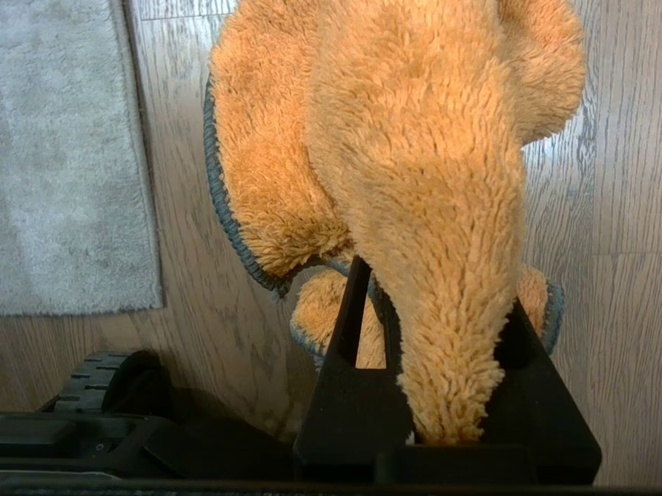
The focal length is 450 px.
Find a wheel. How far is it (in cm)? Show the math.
Position in the image: (117, 384)
Opposite edges: (68, 382), (167, 382)
Span in pixels = 167 - 68 = 99 px
True span ≈ 11.6 cm
Depth = focal length * true span / span in pixels = 450 * 11.6 / 99 = 52.7 cm
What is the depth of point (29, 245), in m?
0.545
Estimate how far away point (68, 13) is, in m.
0.495
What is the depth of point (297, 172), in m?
0.108
